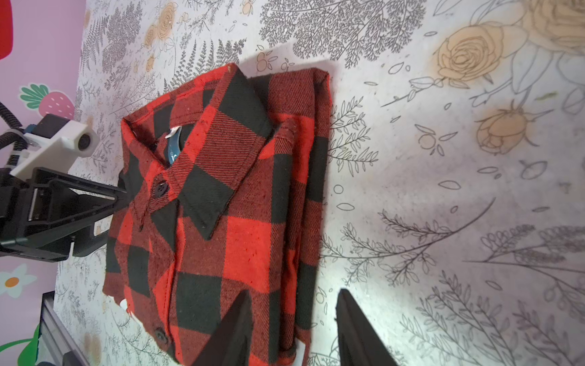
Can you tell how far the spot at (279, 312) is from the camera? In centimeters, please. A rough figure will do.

About 14 centimeters

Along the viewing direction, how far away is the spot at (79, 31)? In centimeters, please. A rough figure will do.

About 52 centimeters

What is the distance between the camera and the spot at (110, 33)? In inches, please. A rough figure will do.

About 16 inches

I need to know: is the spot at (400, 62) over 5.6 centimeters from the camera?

Yes

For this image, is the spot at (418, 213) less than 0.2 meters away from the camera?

Yes

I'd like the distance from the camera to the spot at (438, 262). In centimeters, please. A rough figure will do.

About 12 centimeters

